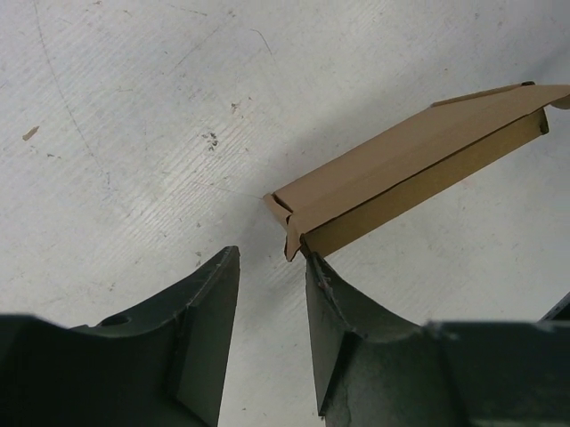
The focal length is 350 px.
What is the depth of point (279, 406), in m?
0.253
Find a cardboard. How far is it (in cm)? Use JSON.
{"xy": [432, 150], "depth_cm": 15.2}
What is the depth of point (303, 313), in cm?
24.6
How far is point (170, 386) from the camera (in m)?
0.063
